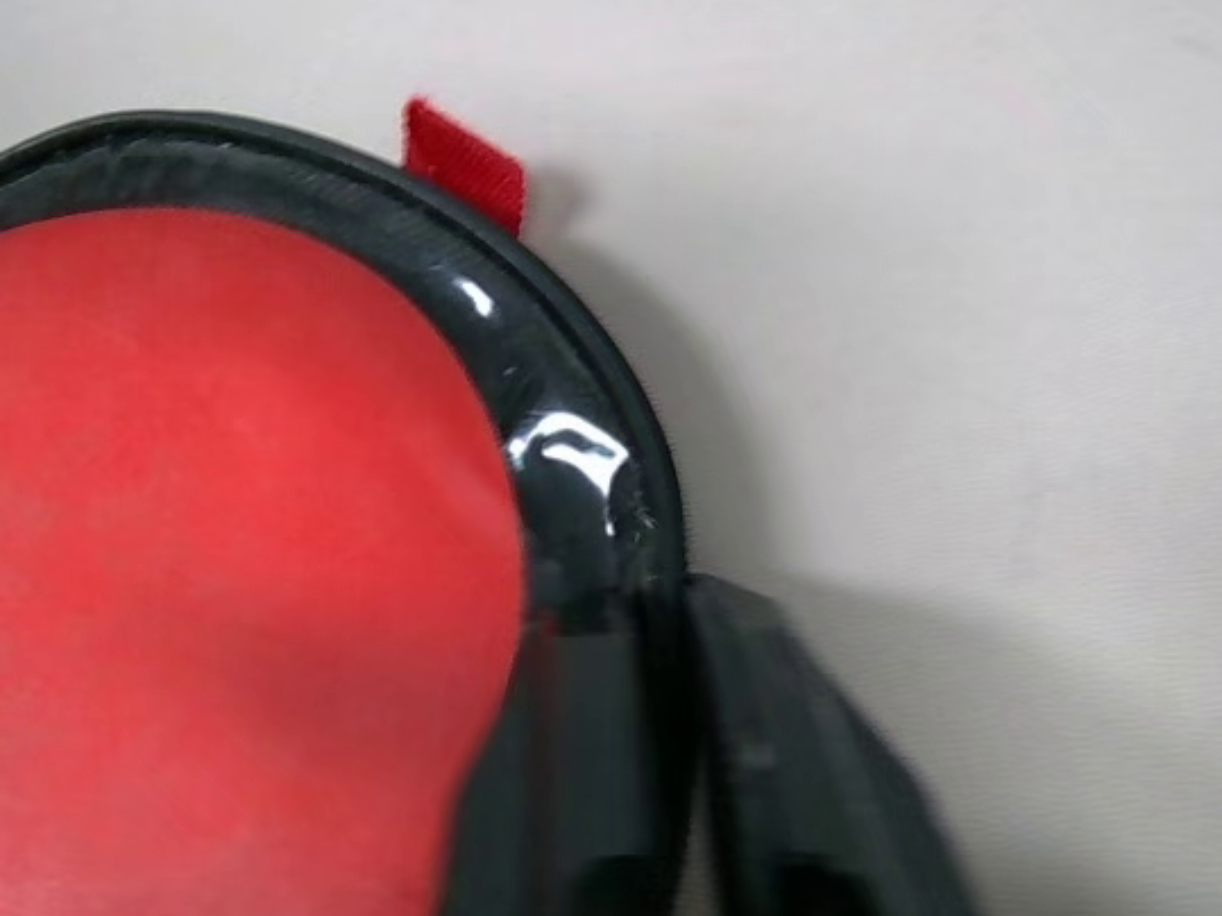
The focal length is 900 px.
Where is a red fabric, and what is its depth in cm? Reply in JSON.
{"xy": [445, 153], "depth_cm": 13.3}
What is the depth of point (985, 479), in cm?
11.6
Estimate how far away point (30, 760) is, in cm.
11.5
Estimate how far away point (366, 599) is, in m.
0.113
